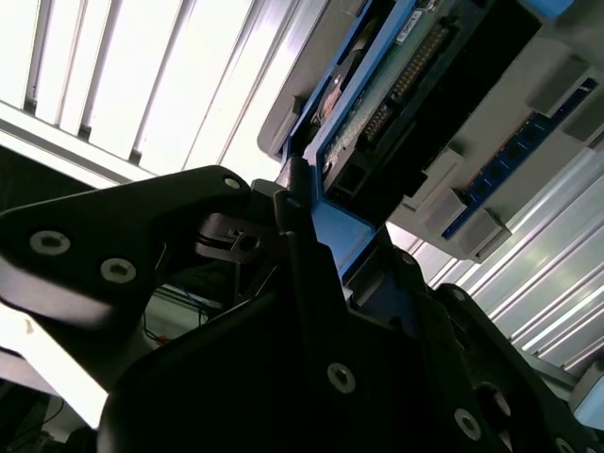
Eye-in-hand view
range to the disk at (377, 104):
11.0 centimeters.
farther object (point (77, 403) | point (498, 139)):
Point (498, 139).
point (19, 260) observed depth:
6.2 centimeters.
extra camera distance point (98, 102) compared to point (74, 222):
19.5 centimeters.
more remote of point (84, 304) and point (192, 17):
Point (192, 17).
